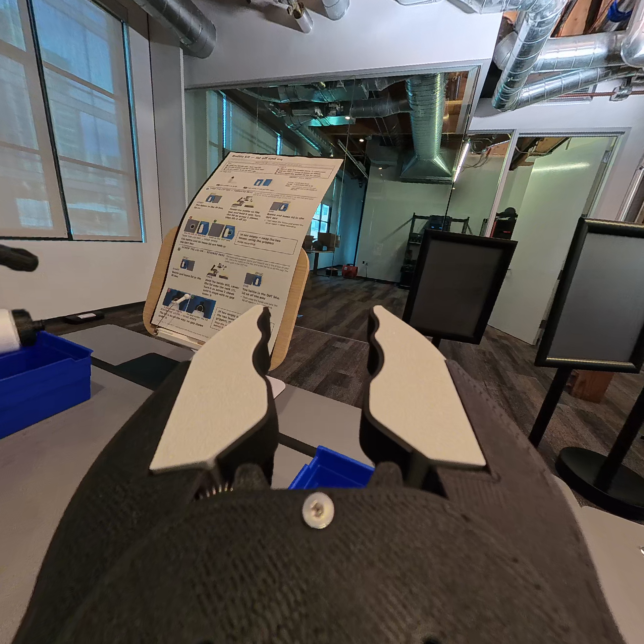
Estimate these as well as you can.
lens-to-spot at pixel column 127, row 312 distance (metres) ... 3.05
depth at the spot at pixel column 250, row 79 (metres) ... 2.64
direct distance the spot at pixel column 81, row 477–the spot at pixel column 250, row 79 (metres) ... 3.46
depth to the spot at pixel column 197, row 396 (metres) ... 0.08
